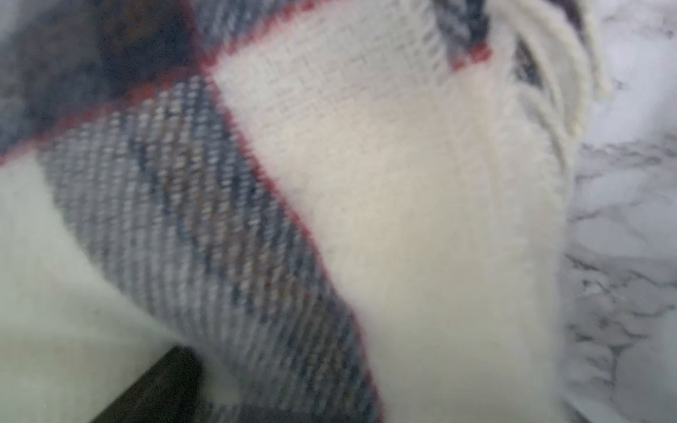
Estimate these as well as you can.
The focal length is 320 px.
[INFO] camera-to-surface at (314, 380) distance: 6.3 cm.
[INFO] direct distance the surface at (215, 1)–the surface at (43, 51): 3.6 cm.
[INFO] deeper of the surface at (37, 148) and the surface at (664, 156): The surface at (664, 156).
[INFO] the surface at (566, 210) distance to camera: 12.4 cm.
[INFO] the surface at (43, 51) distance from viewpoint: 5.7 cm.
